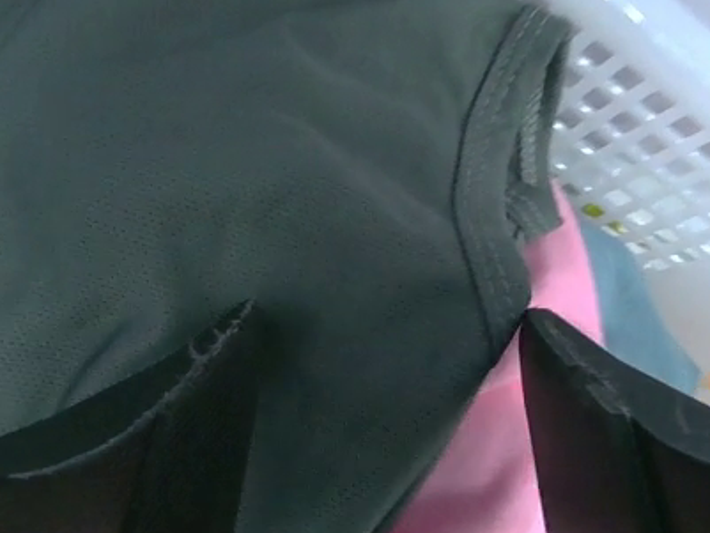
<question>How much distance lies between the surface at (416, 188) and the surface at (199, 15), point to point in mm?</question>
<answer>~66 mm</answer>
<question>Is the surface at (236, 259) less than 290 mm from the camera? Yes or no?</question>
<answer>Yes</answer>
<question>Find the depth of the surface at (172, 188). Use mm.</question>
<answer>~145 mm</answer>
